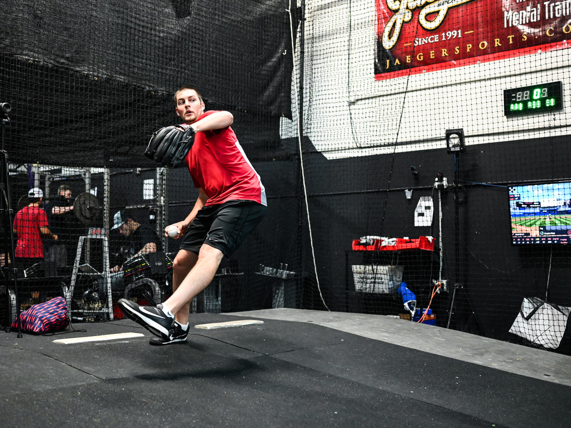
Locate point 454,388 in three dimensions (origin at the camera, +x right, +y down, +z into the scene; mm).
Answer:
(818, 845, 2404)

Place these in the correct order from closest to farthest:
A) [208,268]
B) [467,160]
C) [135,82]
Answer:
[208,268], [135,82], [467,160]

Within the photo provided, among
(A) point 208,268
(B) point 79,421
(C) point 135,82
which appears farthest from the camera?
(C) point 135,82

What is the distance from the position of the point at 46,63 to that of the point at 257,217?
2618 mm

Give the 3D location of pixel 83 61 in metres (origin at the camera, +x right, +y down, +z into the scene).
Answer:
(-1.74, -1.32, 4.29)

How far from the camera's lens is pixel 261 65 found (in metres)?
5.66

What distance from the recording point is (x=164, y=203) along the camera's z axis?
17.1 ft

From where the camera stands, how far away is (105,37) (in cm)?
443

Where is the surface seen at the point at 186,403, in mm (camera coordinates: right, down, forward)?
(-367, 703, 1841)

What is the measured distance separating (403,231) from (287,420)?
425cm

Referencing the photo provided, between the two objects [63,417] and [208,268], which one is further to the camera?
[208,268]

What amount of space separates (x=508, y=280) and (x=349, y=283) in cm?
176

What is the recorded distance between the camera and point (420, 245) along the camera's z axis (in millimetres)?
5223

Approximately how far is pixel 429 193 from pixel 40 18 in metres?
4.20

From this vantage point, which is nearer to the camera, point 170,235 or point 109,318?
point 170,235

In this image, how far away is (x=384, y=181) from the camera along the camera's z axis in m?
5.91

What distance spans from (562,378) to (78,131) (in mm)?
4124

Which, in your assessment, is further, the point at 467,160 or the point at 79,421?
the point at 467,160

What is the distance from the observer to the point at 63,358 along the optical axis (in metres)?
2.40

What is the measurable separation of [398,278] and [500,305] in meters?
1.08

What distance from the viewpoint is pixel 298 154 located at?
598 cm

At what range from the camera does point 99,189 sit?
6191 mm

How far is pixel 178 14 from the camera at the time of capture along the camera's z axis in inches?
195
